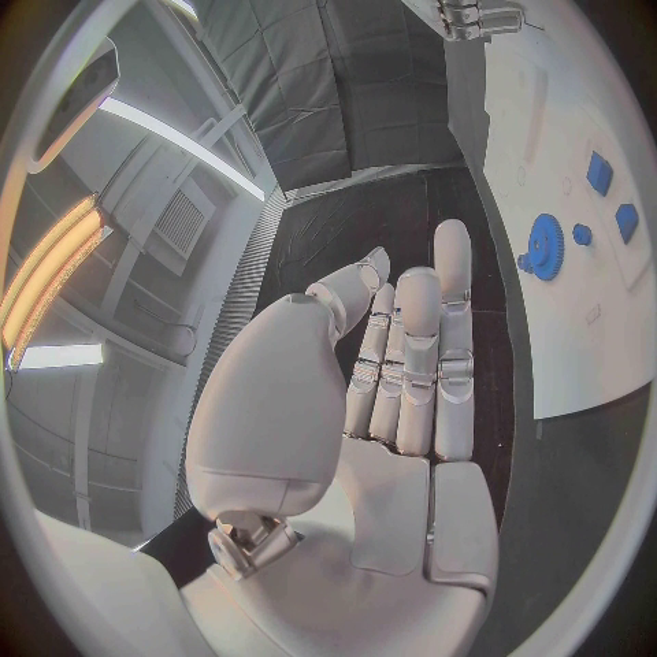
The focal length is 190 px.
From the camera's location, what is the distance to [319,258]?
109.8 cm

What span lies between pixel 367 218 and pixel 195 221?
7.366ft

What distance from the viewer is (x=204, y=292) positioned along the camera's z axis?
1.874 metres

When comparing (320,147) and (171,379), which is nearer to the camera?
(320,147)

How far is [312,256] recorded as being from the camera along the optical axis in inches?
44.56

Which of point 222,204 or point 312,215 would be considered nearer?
point 312,215

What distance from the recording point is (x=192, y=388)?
57.21 inches

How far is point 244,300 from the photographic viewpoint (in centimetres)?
138.8

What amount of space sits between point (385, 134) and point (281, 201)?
1.125 metres

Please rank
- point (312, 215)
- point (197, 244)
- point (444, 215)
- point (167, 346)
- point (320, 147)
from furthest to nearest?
point (197, 244), point (167, 346), point (312, 215), point (320, 147), point (444, 215)

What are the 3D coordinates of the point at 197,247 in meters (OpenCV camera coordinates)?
(-1.813, -0.858, 2.058)

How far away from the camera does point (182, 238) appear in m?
1.802

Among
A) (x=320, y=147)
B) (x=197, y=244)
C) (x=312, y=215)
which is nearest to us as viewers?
(x=320, y=147)

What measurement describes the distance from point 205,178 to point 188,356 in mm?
1895

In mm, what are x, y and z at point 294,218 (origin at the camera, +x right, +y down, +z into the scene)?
(-297, -701, 1398)

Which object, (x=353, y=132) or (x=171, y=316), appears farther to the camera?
(x=171, y=316)

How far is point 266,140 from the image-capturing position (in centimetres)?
103.3

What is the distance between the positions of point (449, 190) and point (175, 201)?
8.910 ft

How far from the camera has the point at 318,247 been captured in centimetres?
114.2

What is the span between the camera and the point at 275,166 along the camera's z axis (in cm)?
119.7

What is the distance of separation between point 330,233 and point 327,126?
21.97 inches

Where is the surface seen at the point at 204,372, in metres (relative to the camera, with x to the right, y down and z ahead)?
(-1.131, 0.335, 1.413)

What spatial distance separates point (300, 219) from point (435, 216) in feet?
3.193
